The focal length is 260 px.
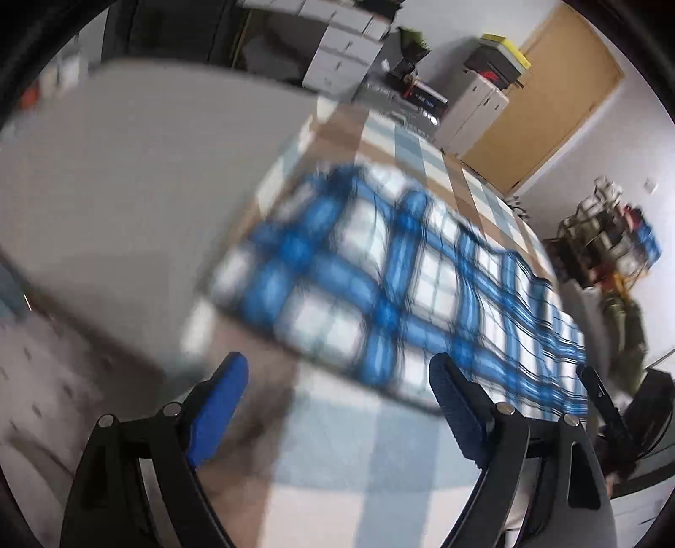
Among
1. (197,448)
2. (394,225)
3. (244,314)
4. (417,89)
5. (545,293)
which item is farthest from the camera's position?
(417,89)

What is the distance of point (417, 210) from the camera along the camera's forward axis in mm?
266

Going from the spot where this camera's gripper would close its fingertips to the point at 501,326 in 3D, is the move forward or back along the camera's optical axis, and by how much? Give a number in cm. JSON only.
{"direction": "forward", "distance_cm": 14.0}

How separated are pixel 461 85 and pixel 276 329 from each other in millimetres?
1765

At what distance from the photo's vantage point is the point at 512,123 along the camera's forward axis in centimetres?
148.5

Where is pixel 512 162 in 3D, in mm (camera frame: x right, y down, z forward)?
(1514, -1101, 1785)

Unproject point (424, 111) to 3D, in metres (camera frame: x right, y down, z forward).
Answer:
(0.453, -0.965, 1.172)

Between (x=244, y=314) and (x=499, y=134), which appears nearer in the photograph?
(x=244, y=314)

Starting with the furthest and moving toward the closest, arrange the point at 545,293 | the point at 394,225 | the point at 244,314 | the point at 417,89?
the point at 417,89 > the point at 545,293 > the point at 394,225 > the point at 244,314

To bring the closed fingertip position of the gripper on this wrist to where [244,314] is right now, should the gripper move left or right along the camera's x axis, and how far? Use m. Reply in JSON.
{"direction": "left", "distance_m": 0.061}

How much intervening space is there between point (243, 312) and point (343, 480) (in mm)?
126

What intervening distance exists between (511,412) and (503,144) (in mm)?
2400

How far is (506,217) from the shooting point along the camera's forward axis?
554mm

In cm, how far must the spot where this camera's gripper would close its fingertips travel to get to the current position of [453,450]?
14.6

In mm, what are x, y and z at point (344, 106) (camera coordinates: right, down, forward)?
(2, -337, 409)

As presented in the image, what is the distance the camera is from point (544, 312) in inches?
13.14

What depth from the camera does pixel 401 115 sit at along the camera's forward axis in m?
1.212

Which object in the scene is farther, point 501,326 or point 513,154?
point 513,154

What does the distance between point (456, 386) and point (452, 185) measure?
1.578ft

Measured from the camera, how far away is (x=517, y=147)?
165.6cm

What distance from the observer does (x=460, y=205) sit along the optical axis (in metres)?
0.439

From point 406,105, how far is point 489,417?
59.98 inches

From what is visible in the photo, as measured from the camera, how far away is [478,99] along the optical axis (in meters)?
1.152

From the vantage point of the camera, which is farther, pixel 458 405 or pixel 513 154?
pixel 513 154

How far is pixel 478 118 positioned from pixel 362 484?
6.134 feet

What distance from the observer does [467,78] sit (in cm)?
107.9

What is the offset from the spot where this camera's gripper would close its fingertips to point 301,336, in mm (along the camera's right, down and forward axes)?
(-26, -3, 30)
